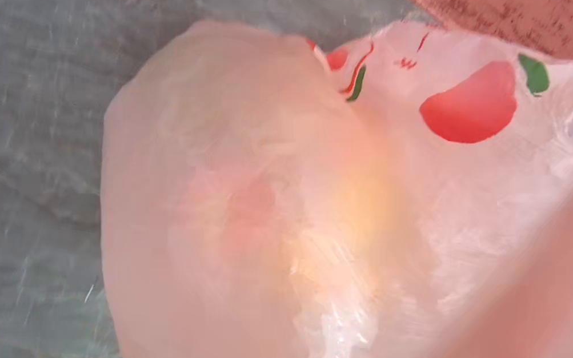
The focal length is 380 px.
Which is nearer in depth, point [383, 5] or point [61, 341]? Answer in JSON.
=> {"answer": "point [61, 341]"}
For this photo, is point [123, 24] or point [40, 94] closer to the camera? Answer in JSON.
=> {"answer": "point [40, 94]"}
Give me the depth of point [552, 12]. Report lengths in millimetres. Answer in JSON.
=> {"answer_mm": 509}
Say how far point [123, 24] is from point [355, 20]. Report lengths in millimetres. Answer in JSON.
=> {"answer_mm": 246}
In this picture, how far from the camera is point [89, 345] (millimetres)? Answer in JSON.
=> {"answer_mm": 227}
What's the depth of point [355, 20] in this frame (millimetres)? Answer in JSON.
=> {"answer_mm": 454}
